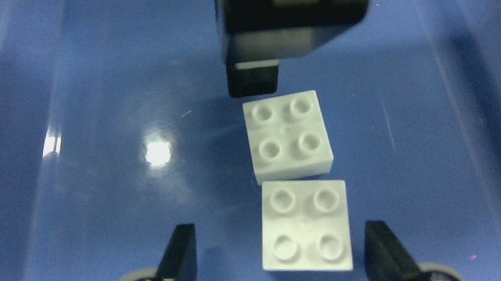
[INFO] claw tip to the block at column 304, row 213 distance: 2.5 cm
